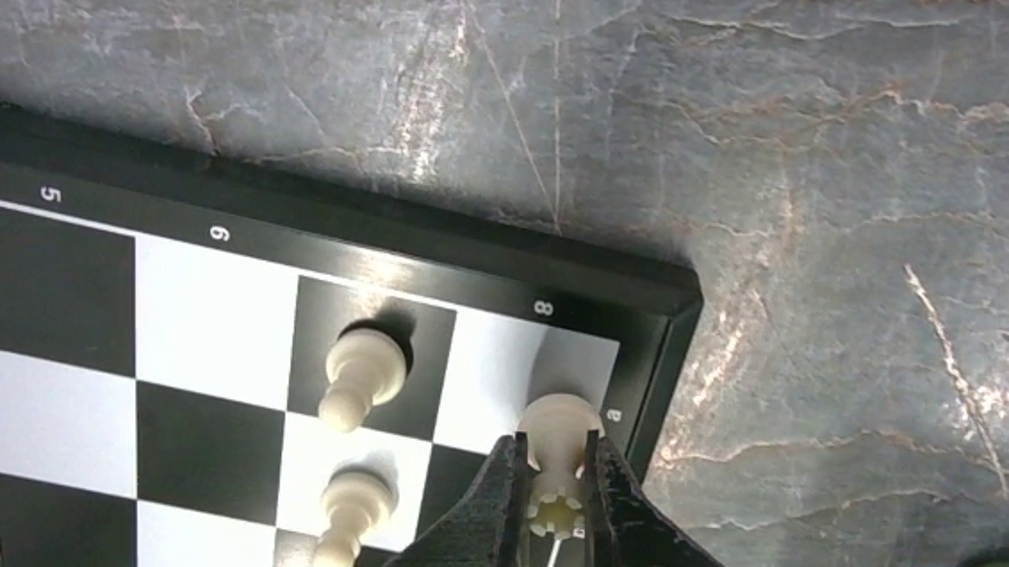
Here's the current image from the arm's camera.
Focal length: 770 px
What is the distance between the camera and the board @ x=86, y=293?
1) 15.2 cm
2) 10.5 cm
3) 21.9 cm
1)
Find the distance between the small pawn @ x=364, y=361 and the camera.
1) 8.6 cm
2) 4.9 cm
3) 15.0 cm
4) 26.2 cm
3)
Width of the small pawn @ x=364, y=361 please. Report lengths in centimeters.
1.5 cm
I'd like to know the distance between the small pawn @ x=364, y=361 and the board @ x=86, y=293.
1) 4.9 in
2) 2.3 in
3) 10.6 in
2)
